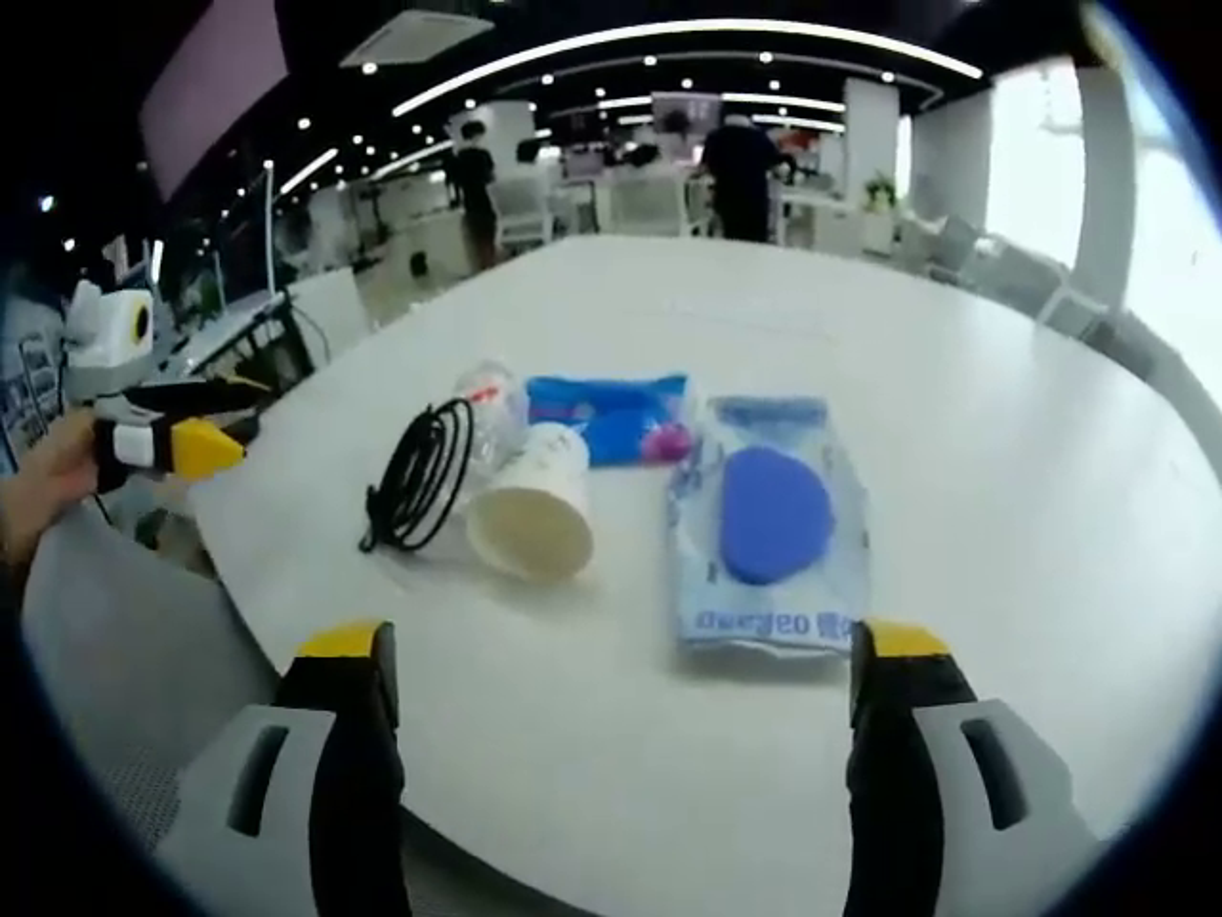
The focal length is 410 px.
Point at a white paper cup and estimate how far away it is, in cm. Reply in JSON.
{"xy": [527, 524], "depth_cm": 20.4}
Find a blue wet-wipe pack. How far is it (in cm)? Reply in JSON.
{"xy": [766, 501], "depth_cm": 24.3}
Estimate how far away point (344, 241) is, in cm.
349.4
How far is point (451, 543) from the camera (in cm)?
25.2
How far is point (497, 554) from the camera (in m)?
0.218
